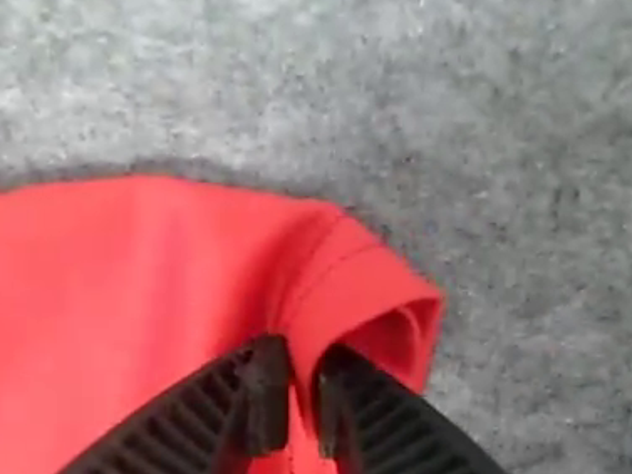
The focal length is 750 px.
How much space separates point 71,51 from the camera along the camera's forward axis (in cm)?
12.3

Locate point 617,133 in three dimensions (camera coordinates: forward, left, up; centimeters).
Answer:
(12.4, -5.0, 1.7)

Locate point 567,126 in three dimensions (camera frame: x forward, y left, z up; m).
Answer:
(0.124, -0.042, 0.018)

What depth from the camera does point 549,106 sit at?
0.404 ft

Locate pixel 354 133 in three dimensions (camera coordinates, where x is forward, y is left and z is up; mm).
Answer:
(125, -6, 17)

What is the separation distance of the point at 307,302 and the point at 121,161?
0.039m

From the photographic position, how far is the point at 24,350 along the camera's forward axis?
0.128 meters

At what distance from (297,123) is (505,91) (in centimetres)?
3.4

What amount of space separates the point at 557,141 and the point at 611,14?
0.021 metres

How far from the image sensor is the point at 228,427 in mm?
106

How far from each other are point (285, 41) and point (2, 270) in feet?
0.194

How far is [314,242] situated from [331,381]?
0.90 inches

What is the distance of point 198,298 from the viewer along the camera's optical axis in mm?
126

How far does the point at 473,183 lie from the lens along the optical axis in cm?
12.7

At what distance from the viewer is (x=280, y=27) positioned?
121mm

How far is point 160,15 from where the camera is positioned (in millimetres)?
121

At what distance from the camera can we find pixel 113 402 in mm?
130
